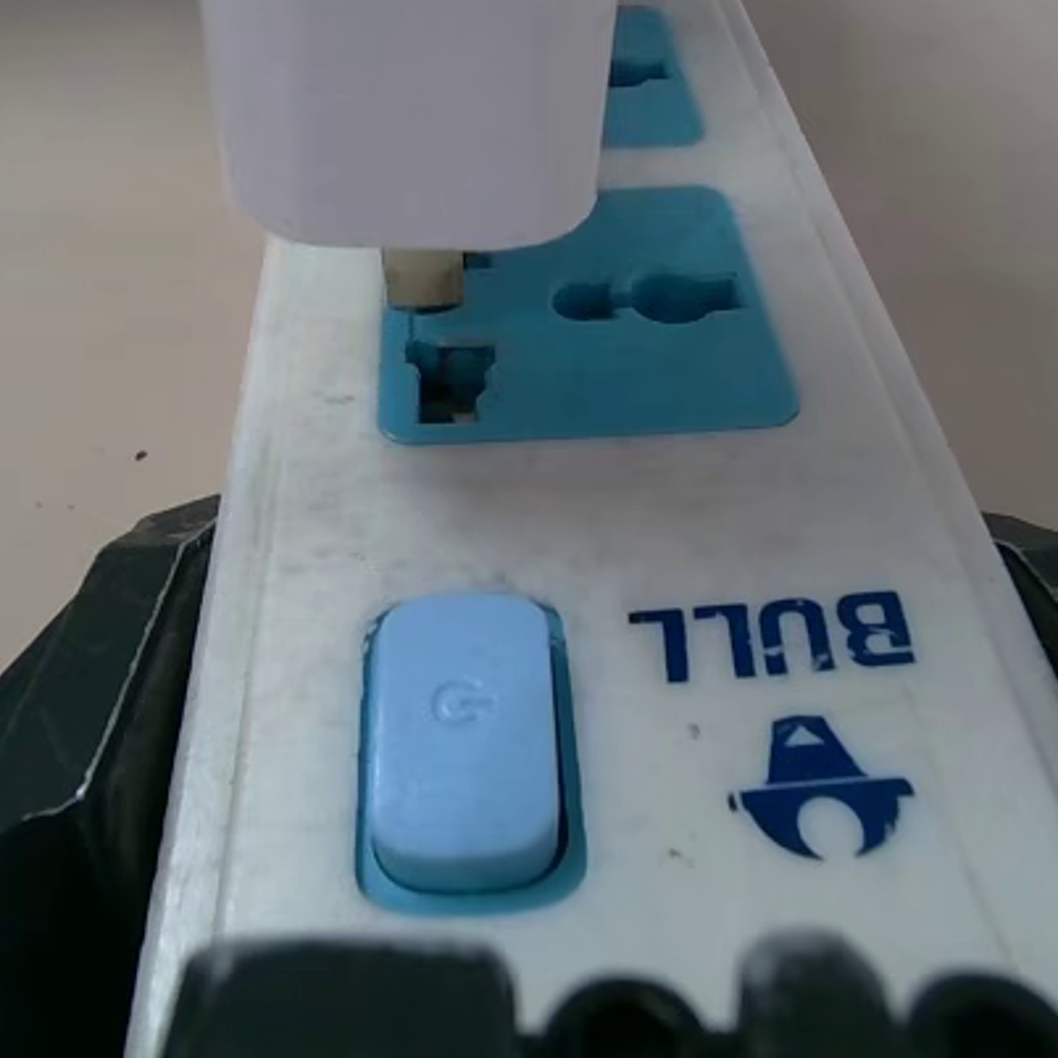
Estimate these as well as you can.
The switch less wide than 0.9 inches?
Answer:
Yes.
